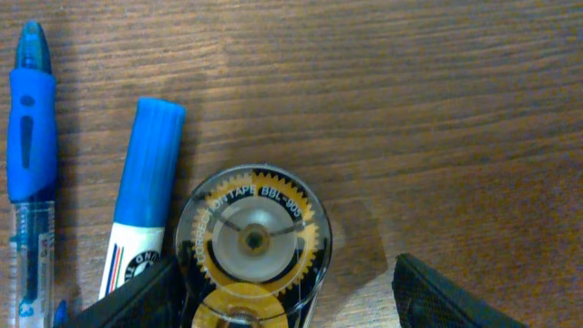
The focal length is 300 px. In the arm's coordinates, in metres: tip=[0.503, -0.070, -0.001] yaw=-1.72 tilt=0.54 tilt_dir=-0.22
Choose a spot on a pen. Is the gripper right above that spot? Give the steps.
Pen: at (31, 148)
Going straight down, the gripper lands at: (289, 269)
Gap right in the image ~ -0.078 m
Gap up in the image ~ 0.038 m
Image right, in the arm's axes = (cos(yaw), sin(yaw)) = (cos(-1.72), sin(-1.72)) = (-0.149, -0.989)
Image up, in the arm's axes = (-sin(yaw), cos(yaw)) = (0.989, -0.149)
Move = gap right * image right + gap up * image up = -0.078 * (-0.149, -0.989) + 0.038 * (0.989, -0.149) = (0.049, 0.071) m
Target = tip + move = (0.503, -0.070) + (0.049, 0.071) = (0.552, 0.001) m
Length of the move = sqrt(0.049**2 + 0.071**2) = 0.086 m
Lined up (within 0.02 m)? 0.086 >= 0.02, so no
